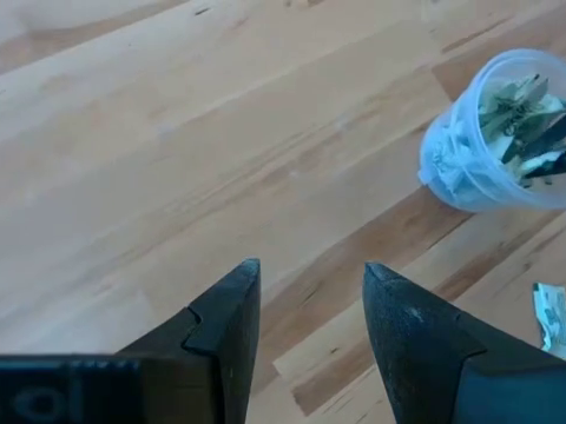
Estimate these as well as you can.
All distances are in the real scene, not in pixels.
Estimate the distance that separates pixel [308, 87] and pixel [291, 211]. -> 0.104 m
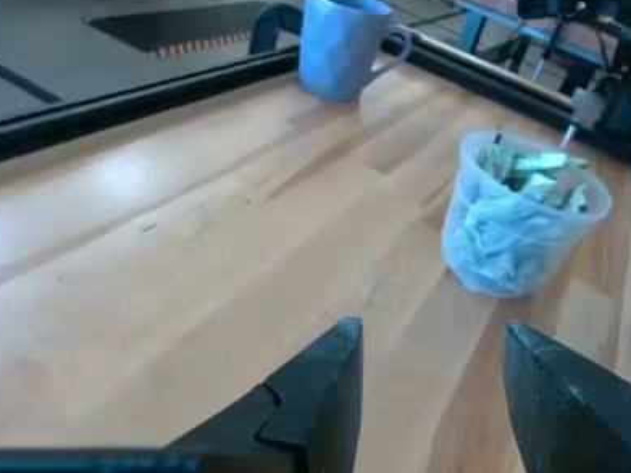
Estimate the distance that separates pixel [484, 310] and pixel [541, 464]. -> 0.272 m
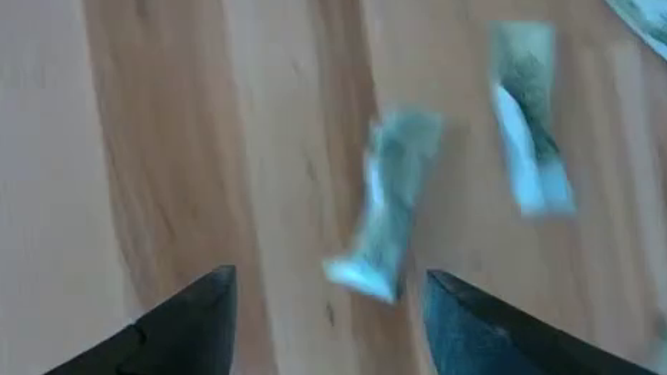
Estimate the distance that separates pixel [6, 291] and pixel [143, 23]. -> 0.095 m
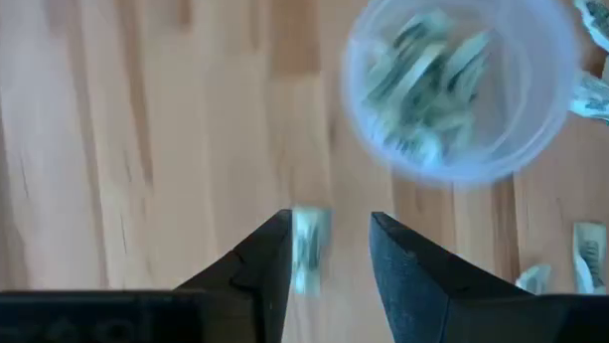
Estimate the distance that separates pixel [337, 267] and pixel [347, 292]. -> 0.020 m
